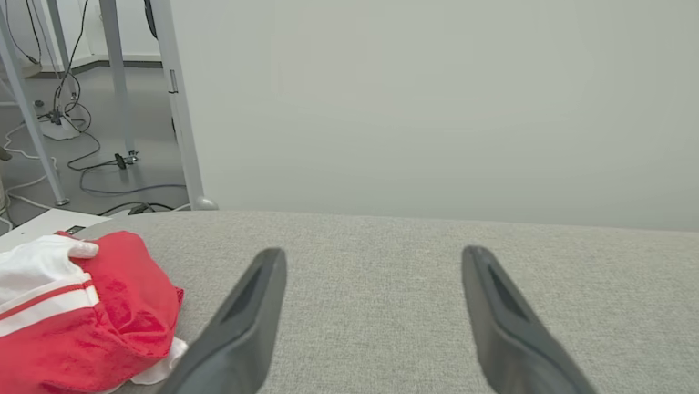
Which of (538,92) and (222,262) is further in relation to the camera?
(538,92)

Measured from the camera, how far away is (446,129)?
25.77 inches

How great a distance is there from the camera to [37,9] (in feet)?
7.165

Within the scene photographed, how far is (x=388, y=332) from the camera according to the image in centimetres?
30.3

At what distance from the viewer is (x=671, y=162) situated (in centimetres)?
62.5

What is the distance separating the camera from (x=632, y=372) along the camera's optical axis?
0.268 m

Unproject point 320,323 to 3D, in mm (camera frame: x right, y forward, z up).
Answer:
(-21, 313, -90)

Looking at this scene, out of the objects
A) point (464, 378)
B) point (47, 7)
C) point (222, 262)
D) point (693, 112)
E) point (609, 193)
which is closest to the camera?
point (464, 378)

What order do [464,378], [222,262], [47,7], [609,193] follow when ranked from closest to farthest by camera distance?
[464,378] < [222,262] < [609,193] < [47,7]

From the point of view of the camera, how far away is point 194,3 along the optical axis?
633mm

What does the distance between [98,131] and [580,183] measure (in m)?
1.876

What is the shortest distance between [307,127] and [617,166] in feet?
1.499

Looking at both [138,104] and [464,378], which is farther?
[138,104]

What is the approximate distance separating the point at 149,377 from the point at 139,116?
2049 mm

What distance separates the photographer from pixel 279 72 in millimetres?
656

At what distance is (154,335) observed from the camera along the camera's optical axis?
250 millimetres

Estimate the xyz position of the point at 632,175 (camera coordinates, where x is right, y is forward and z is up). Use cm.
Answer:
(41.2, 64.2, 3.2)

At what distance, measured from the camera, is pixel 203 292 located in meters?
0.347

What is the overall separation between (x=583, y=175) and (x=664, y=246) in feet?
0.805

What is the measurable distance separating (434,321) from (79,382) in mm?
220

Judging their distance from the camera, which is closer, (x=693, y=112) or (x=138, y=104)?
(x=693, y=112)

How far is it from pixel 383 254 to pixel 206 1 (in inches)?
17.91

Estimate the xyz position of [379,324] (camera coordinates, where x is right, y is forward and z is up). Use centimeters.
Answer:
(2.2, 31.2, -9.1)
